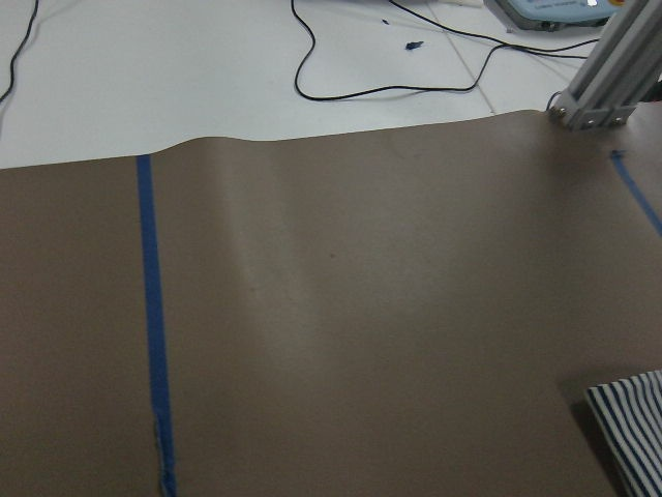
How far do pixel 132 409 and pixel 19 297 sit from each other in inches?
4.12

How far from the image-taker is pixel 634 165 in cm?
43.1

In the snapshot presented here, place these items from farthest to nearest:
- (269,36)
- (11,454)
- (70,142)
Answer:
(269,36)
(70,142)
(11,454)

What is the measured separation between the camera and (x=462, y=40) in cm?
70.0

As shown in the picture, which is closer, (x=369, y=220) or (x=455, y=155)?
(x=369, y=220)

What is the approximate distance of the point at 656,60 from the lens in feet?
1.291

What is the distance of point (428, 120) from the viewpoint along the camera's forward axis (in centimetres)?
60.0

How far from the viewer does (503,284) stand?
345 mm

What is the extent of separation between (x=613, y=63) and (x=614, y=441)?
0.952 feet

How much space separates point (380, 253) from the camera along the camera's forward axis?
34.9 cm

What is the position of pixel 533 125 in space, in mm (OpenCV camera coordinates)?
(185, -115, 441)

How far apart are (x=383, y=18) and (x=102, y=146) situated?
1.437 feet

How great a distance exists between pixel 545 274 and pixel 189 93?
436 mm

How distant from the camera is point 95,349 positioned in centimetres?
28.6

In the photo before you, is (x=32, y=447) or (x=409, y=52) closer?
(x=32, y=447)

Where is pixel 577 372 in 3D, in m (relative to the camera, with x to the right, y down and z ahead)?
(0.162, 0.080, 0.317)

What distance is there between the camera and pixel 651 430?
298 mm

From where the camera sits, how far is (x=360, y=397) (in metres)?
0.290

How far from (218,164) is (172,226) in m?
0.065

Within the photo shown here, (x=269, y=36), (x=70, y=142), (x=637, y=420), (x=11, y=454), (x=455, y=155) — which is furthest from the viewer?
(x=269, y=36)

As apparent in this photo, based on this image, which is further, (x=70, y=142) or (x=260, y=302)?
(x=70, y=142)

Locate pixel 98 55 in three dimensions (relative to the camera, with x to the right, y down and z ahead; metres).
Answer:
(-0.281, -0.237, 0.580)

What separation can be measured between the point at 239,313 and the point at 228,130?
29.7 centimetres
